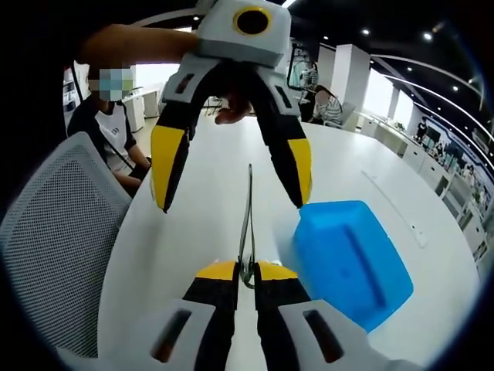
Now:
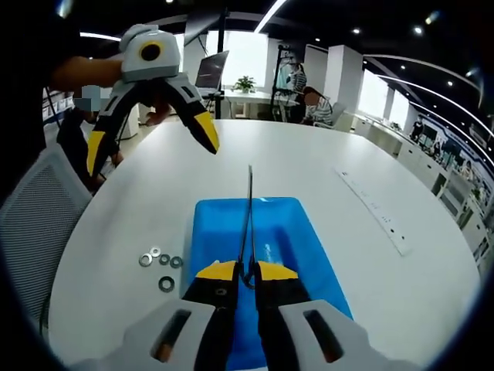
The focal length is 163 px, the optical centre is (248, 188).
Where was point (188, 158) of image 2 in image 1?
[239, 158]
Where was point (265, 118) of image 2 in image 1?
hidden
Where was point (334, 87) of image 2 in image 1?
[341, 86]
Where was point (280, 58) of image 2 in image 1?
[294, 56]
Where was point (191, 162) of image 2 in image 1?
[244, 162]
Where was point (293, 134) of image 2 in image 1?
[321, 137]
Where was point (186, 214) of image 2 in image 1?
[265, 217]
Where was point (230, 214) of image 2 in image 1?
[319, 217]
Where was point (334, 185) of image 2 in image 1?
[369, 189]
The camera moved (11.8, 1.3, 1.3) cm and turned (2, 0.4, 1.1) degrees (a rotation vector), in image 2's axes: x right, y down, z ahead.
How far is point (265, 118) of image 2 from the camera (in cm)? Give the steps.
Same point in image 1: hidden, so can't triangulate
Depth by eye ≈ 266.2 cm
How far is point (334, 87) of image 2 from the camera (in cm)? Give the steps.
Same point in image 1: (341, 86)
Lens distortion: too large to triangulate
Depth by eye ≈ 303.6 cm
